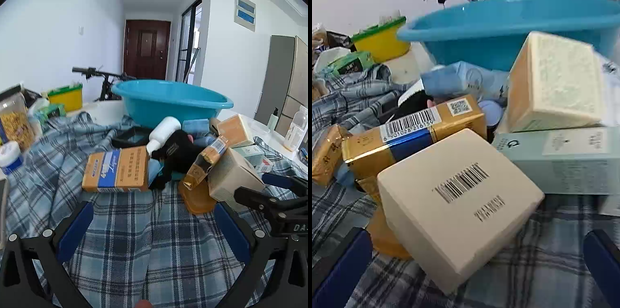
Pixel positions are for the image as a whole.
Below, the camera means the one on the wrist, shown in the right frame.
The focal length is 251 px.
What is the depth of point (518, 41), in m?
0.209
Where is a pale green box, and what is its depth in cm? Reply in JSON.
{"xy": [562, 158], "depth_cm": 12.3}
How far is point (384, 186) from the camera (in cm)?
10.7
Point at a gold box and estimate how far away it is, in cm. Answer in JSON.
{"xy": [411, 138], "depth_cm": 13.5}
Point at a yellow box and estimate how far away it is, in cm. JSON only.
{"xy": [555, 86], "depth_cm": 12.2}
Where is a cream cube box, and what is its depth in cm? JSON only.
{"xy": [456, 203], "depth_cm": 10.5}
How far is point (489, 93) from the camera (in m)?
0.194
